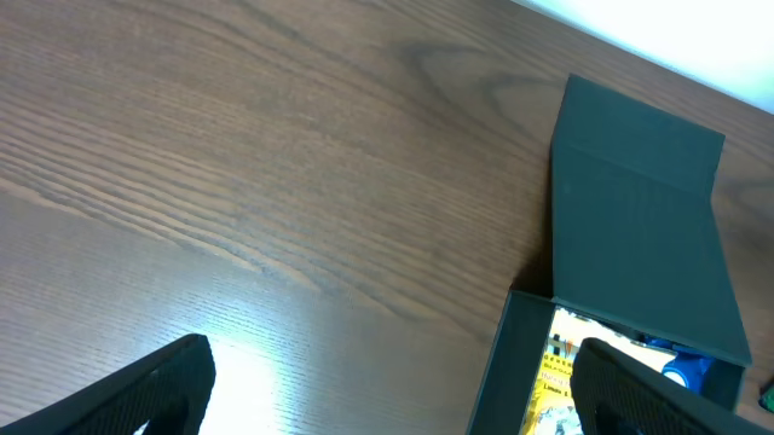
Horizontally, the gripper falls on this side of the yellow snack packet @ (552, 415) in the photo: left
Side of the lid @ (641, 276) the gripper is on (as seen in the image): left
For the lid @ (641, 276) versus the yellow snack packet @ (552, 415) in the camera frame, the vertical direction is up.
